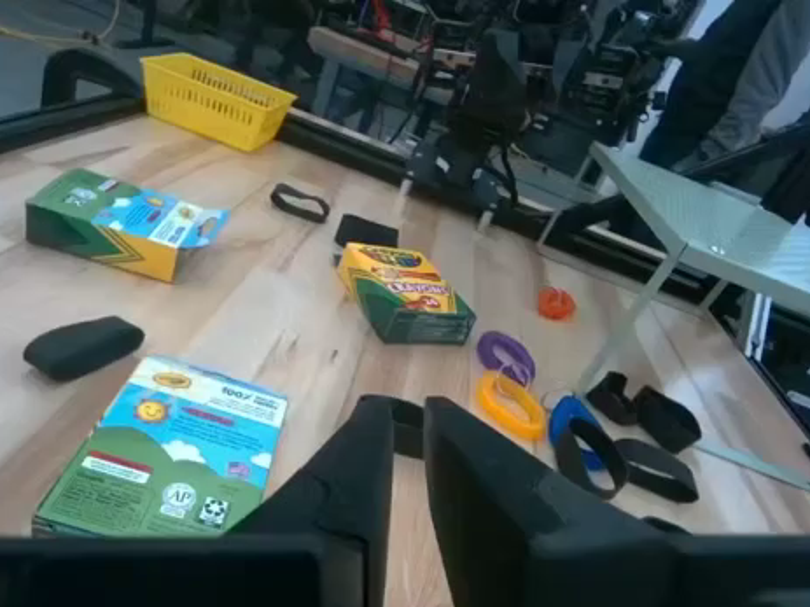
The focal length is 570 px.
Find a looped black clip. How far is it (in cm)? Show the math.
Pixel: (284, 191)
Opposite edges: (273, 193), (328, 216)
Apparent size = sqrt((328 - 273)**2 + (216 - 193)**2) = 60 px
Real size ~ 5.9 cm
Depth = focal length * real size / apparent size = 570 * 5.9 / 60 = 56.0 cm
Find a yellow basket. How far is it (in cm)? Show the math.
Pixel: (203, 97)
Opposite edges: (144, 75), (278, 125)
Apparent size = sqrt((278 - 144)**2 + (125 - 75)**2) = 143 px
Real size ~ 15.2 cm
Depth = focal length * real size / apparent size = 570 * 15.2 / 143 = 60.6 cm
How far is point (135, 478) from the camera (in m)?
0.214
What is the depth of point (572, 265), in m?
0.680
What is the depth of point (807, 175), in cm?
61.5
